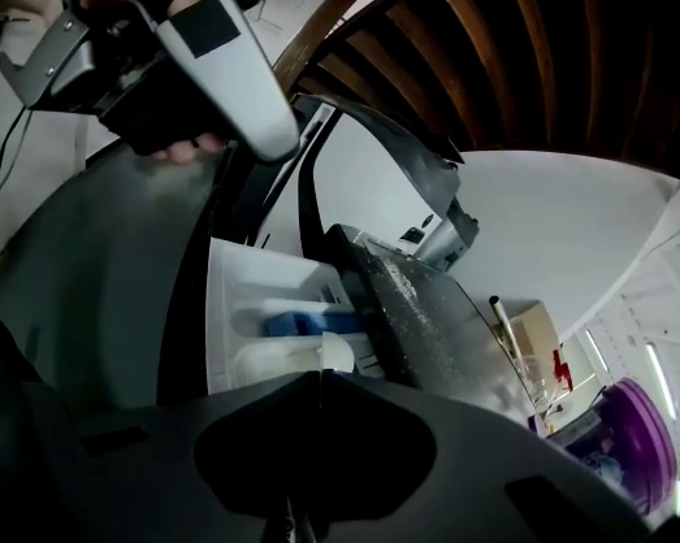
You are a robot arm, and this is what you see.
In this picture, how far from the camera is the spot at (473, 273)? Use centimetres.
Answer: around 129.0 cm
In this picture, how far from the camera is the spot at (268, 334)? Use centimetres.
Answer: around 17.5 cm
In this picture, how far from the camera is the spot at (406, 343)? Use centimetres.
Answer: around 15.7 cm
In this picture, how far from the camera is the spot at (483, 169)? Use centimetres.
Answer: around 125.1 cm
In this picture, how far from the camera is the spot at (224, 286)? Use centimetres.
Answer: around 14.3 cm
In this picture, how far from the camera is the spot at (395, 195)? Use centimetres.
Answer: around 44.7 cm
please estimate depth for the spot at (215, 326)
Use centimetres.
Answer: around 12.0 cm
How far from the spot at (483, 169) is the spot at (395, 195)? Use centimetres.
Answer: around 139.8 cm
